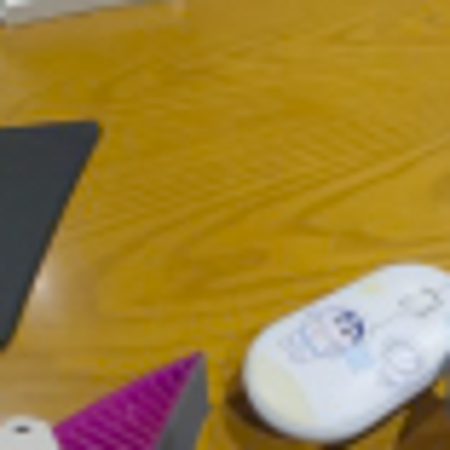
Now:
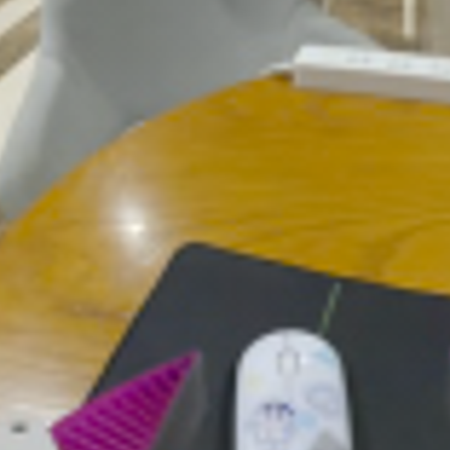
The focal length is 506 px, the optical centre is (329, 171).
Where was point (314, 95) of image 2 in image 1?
[17, 28]
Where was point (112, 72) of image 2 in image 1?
out of view
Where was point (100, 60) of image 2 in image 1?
out of view
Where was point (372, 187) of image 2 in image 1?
[28, 73]
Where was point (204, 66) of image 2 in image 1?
hidden
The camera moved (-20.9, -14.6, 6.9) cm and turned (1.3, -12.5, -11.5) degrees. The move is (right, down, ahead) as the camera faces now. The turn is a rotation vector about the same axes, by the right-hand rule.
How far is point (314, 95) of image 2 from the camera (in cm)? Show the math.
Match in image 1: (17, 28)
Lens distortion: too large to triangulate
Estimated depth ~ 52.5 cm
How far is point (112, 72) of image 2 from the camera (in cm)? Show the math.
Match in image 1: out of view, so can't triangulate
Estimated depth ~ 96.2 cm
